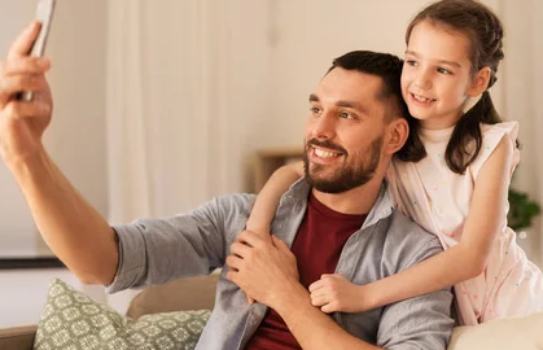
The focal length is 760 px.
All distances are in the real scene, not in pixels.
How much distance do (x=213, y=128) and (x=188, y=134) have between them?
0.70ft

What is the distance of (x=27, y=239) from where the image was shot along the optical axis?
270 cm

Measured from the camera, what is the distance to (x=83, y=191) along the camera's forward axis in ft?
9.68

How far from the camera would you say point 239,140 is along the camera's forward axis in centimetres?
383

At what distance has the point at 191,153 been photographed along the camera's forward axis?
3.30 m

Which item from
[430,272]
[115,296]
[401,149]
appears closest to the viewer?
[430,272]

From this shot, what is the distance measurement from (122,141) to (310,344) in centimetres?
177

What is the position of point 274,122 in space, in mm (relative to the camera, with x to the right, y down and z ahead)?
(15, -284, 4135)

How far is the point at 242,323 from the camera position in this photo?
4.89ft

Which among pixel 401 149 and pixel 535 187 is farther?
pixel 535 187

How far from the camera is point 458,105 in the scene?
1551mm

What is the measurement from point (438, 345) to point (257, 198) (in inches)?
20.4

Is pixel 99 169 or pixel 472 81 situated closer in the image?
pixel 472 81

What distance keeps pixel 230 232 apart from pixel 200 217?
2.9 inches

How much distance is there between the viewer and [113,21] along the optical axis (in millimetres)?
2968

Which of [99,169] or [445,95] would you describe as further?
[99,169]

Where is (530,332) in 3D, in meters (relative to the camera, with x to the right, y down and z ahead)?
(0.42, 0.25, 1.20)

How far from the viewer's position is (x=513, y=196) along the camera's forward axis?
9.95ft

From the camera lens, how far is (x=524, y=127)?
3269 mm

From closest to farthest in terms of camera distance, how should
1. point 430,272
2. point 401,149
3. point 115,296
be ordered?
point 430,272
point 401,149
point 115,296

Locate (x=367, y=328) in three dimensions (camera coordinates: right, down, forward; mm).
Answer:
(189, 304, 1484)

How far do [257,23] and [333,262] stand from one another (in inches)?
108

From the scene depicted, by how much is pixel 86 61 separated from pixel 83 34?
104 millimetres
